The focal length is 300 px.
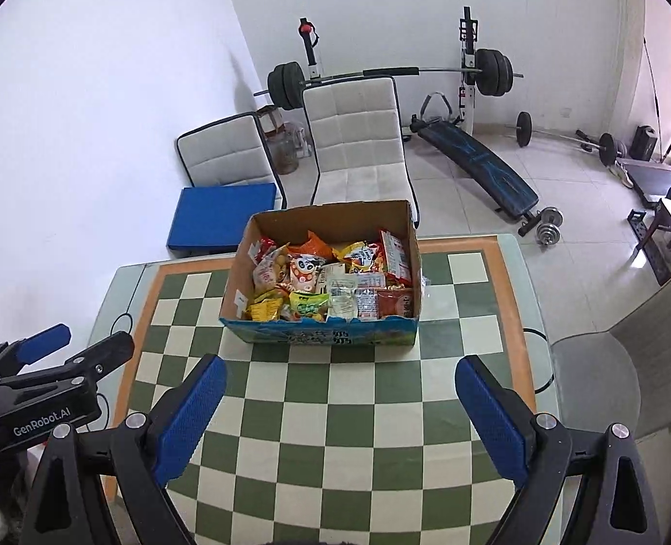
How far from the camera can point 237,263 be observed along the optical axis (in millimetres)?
557

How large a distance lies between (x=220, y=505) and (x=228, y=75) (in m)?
1.992

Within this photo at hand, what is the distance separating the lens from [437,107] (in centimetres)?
185.4

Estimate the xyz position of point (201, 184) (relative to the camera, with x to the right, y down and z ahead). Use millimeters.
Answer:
(-614, -405, 1233)

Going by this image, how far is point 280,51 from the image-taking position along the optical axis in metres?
1.681

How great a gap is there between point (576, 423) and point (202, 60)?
2.135m

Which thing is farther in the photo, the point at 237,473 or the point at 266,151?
the point at 266,151

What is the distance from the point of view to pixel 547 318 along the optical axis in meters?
1.138

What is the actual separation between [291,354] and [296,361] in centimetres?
2.0

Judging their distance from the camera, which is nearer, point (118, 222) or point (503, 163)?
point (118, 222)

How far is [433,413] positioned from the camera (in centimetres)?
42.6

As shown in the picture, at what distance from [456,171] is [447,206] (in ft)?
1.219

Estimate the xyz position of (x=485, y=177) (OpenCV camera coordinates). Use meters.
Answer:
(0.867, -0.553, 1.519)

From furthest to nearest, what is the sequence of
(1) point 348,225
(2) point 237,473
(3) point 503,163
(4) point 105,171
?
(3) point 503,163 → (4) point 105,171 → (1) point 348,225 → (2) point 237,473

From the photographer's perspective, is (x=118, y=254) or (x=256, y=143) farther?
(x=256, y=143)

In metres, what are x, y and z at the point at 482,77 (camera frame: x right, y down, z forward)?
(0.876, -1.176, 1.358)

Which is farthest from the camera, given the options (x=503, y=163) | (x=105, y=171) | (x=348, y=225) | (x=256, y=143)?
(x=503, y=163)

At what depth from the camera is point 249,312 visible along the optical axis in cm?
55.6

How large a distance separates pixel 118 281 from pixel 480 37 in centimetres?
242.8

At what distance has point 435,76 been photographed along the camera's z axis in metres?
1.676

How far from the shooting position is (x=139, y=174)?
0.905m

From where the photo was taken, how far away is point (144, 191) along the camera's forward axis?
93.7 centimetres

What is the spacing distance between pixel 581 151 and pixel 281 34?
2586mm
